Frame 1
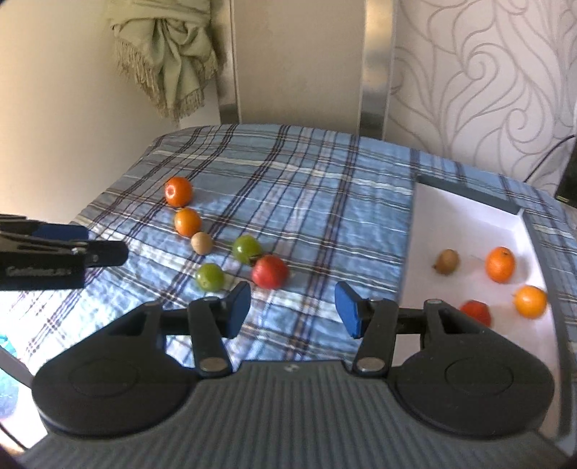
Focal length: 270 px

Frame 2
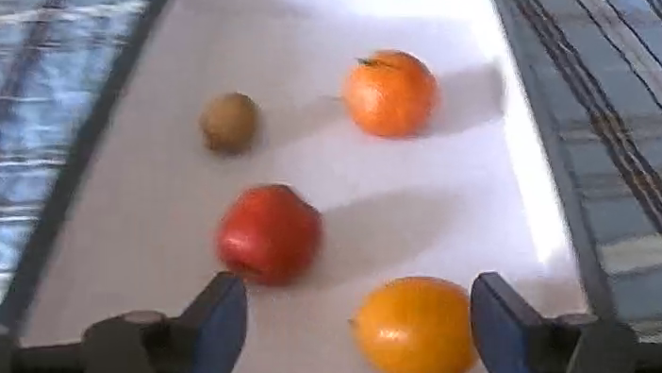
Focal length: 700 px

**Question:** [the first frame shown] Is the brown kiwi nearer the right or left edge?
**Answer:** right

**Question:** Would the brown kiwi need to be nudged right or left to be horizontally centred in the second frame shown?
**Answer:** right

